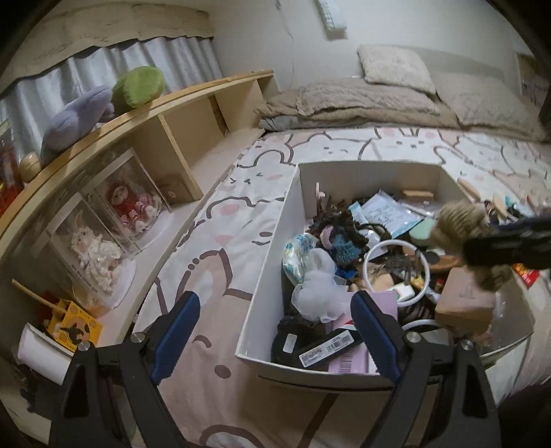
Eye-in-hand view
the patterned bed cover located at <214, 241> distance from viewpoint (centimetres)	39.8
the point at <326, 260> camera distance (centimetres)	21.3
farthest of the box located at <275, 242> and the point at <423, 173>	point at <423, 173>
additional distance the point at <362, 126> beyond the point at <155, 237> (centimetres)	29.3
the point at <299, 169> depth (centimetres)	34.3
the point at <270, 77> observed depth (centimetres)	106.0
